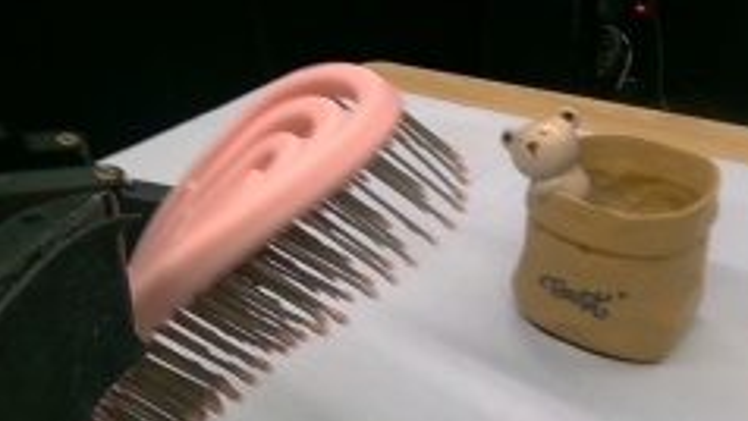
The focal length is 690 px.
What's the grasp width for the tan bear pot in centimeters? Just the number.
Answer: 7.3
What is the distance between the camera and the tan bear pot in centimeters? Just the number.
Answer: 27.0
